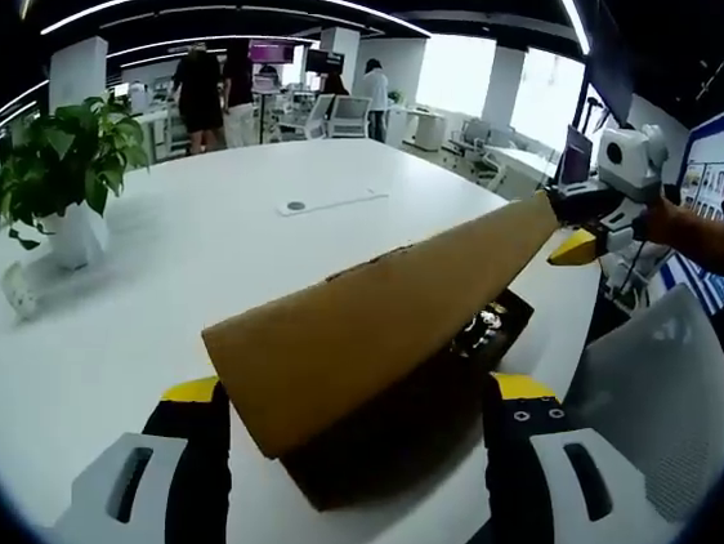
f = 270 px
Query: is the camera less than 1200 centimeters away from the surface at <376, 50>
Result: yes
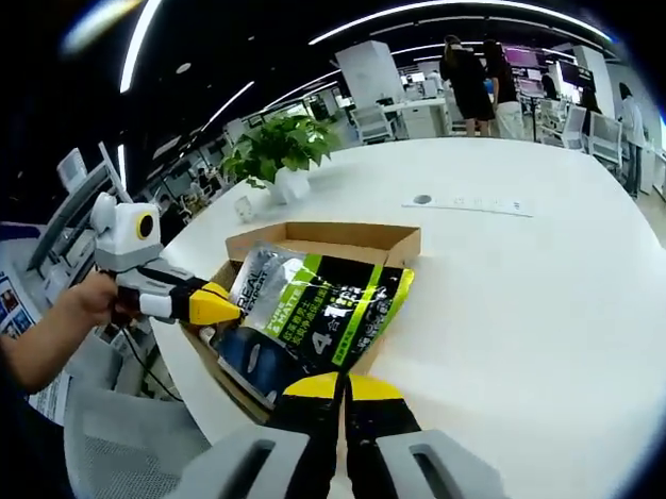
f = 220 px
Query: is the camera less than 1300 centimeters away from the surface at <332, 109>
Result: yes
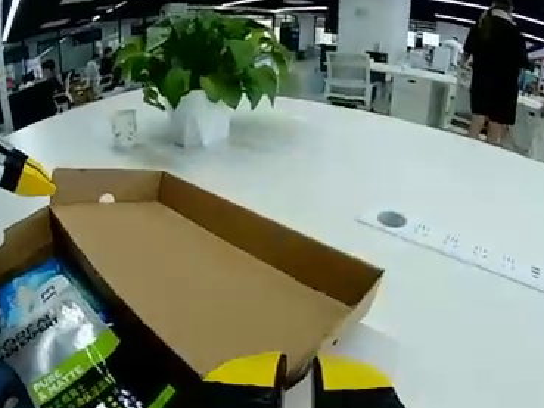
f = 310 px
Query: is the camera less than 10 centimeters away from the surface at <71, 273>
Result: no
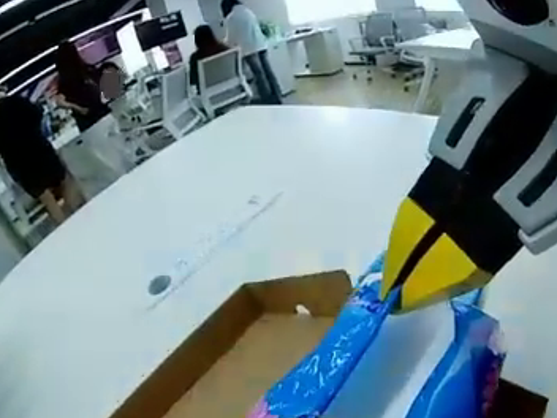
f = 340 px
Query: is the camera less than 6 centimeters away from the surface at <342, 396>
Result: no
